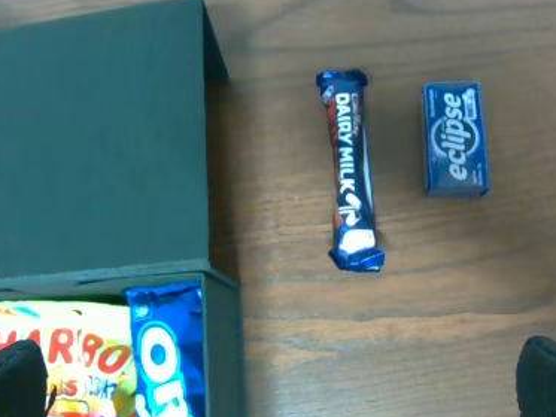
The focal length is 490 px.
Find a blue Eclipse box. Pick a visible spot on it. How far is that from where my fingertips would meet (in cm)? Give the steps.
Where the fingertips would meet: pixel (273, 377), depth ≈ 9.5 cm
Blue Eclipse box: pixel (452, 107), depth ≈ 32.6 cm
Ahead = object depth - fingertip depth = 32.6 - 9.5 = 23.1 cm
Right of the fingertips ≈ 12.0 cm
Down from the fingertips ≈ -9.7 cm
Distance = √(ahead² + right² + down²) = √(23.1² + 12.0² + (-9.7)²) = 27.8 cm
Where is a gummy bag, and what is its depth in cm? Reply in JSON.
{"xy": [78, 329], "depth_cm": 31.0}
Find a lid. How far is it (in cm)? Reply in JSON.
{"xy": [55, 197], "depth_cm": 28.5}
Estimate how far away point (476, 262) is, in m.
0.318
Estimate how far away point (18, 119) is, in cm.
30.6
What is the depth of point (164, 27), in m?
0.311
